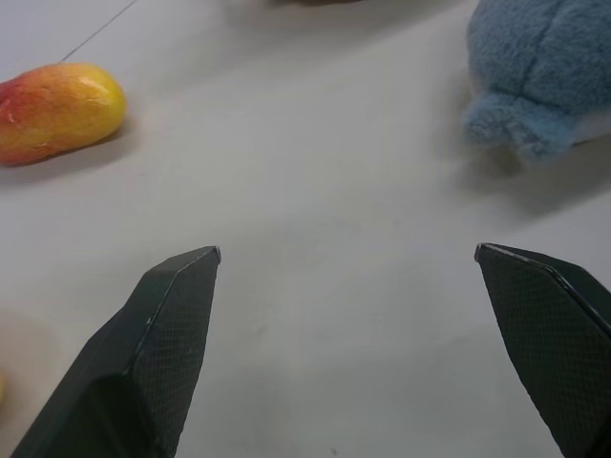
At what distance from the camera does the elongated fruit at pixel (58, 109) appear in cm? Number only. Answer: 20.4
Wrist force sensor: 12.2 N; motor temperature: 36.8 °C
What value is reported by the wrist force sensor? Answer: The wrist force sensor reports 12.2 N.
What distance separates the elongated fruit at pixel (58, 109) from the surface at (351, 57) in cm? Number only. Answer: 16.4
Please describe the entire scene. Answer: Two dark, textured gripper fingers extend into view from the lower left and lower right over a pale, smooth surface. A red-and-yellow fruit-like object lies at the upper left, and a fuzzy blue plush object is at the upper right. Small parts of other objects are visible at the top and left edges.
At what distance from the camera does the surface at (42, 178) appear in cm? Number only. Answer: 21.1
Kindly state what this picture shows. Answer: The picture shows an open gripper above a pale surface on which a red-and-yellow fruit-like object and a fuzzy blue plush object are resting.
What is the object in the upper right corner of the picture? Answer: A fuzzy blue plush object
Give me the range from the camera to the surface at (565, 116). In cm, please. Number only. Answer: 13.2
